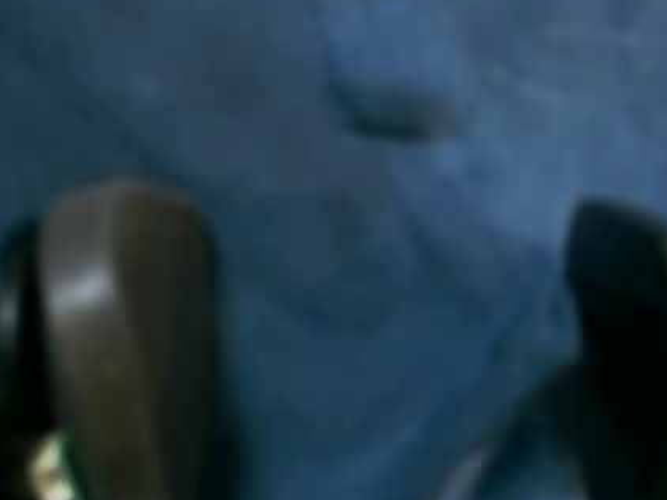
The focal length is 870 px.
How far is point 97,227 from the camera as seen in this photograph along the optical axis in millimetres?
84

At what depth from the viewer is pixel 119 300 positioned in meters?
0.083

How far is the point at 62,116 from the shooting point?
11.1cm

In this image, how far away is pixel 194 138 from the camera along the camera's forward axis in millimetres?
114

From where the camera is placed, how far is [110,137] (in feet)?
0.370
